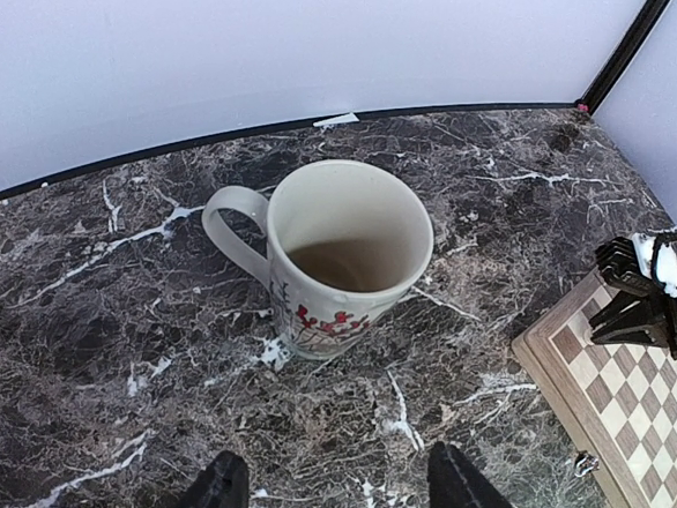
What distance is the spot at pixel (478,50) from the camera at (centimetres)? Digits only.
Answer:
48.3
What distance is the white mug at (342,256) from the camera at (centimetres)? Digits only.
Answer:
29.8
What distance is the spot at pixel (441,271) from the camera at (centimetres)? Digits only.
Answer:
37.9
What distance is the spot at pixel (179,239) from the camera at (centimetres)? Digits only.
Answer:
34.4
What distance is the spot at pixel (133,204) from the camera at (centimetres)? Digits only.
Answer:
35.4
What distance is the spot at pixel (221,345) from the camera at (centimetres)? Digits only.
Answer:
30.2
